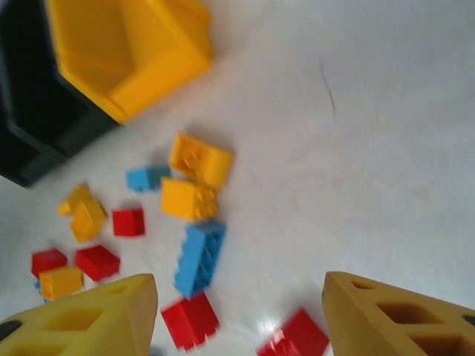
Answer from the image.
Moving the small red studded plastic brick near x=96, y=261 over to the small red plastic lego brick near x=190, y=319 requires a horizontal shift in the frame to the right.
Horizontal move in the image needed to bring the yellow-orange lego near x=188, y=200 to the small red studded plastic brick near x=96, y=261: left.
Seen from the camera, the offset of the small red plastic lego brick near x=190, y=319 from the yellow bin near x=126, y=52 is 79mm to the right, 263mm down and 62mm back.
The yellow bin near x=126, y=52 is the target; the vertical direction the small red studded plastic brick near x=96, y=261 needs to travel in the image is up.
